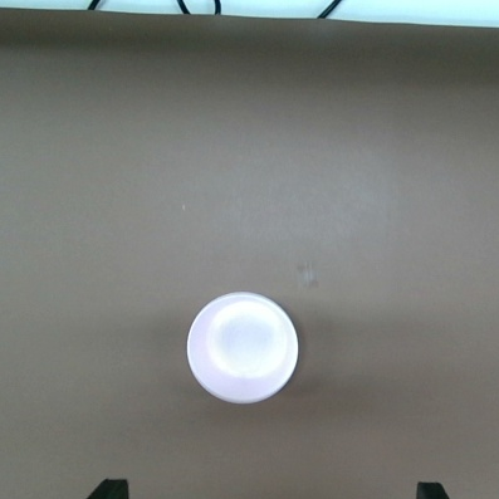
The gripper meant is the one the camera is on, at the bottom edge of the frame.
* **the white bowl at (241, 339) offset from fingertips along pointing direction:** 40.0 centimeters
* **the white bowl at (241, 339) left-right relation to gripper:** left
